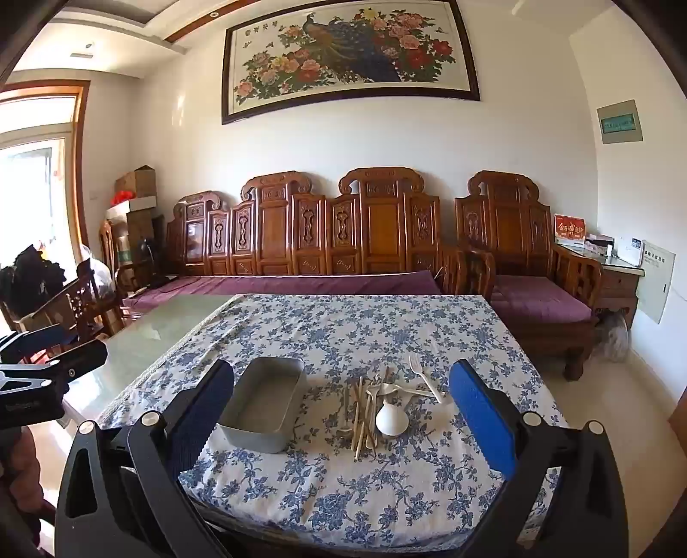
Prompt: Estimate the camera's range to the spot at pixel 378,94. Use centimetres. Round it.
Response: 133 cm

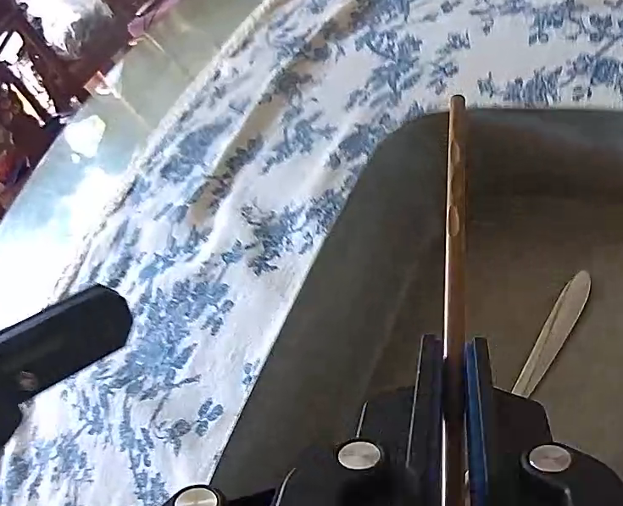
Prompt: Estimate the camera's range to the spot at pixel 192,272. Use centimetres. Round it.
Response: 32 cm

